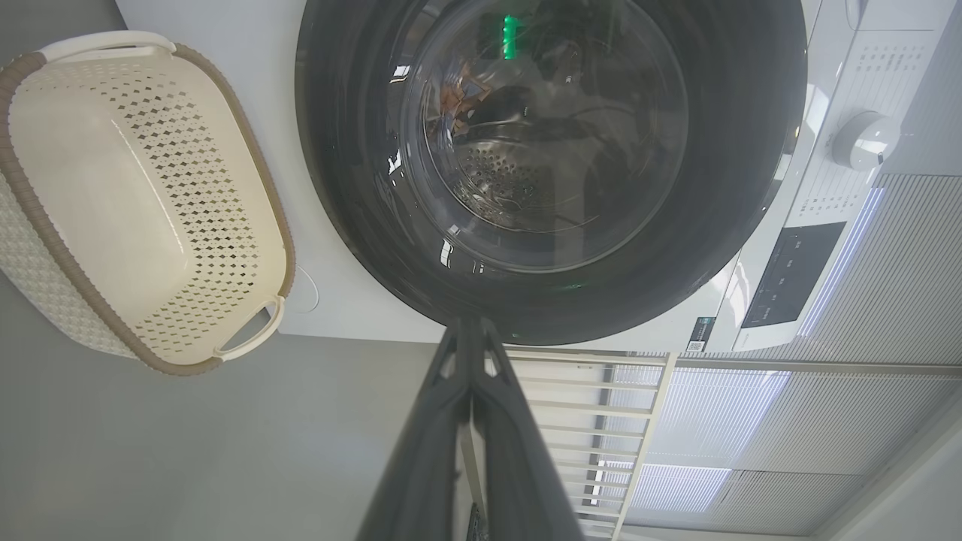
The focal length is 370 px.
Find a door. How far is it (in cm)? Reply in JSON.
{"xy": [361, 150], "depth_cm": 37.8}
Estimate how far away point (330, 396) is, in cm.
80.9
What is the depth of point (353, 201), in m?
0.403
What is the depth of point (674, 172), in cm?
36.7
